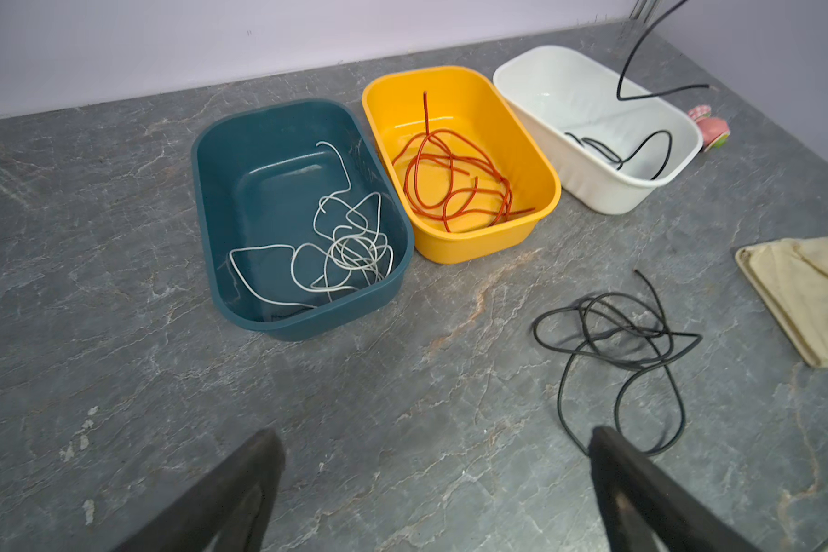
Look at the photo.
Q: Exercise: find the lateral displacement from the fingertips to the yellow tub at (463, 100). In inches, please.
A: 2.1 to the right
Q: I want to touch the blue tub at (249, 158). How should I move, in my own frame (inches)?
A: 8.0 to the left / 1.5 up / 12.4 forward
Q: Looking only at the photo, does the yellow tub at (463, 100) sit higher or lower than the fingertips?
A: higher
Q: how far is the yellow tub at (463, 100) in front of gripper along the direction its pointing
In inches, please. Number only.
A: 16.3
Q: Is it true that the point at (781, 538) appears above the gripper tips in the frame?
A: no
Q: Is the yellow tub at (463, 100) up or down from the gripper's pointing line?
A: up
